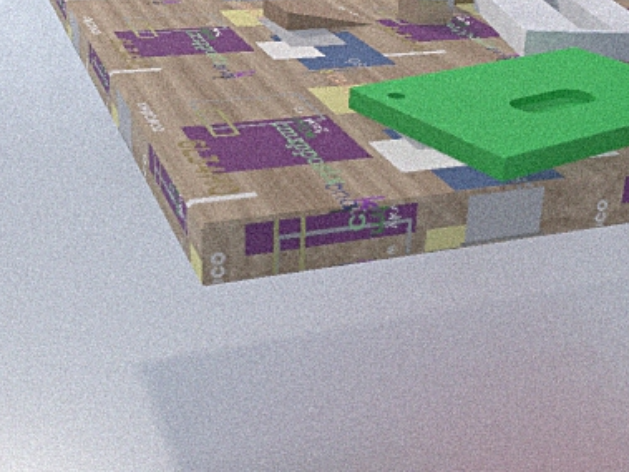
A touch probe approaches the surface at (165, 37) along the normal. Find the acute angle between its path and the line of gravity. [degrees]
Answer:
0
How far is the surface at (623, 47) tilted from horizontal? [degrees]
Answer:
90
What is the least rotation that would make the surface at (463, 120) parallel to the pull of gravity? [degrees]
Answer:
90
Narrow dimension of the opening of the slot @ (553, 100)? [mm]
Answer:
25
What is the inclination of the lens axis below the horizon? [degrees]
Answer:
26
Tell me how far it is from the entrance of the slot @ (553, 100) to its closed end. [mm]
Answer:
5
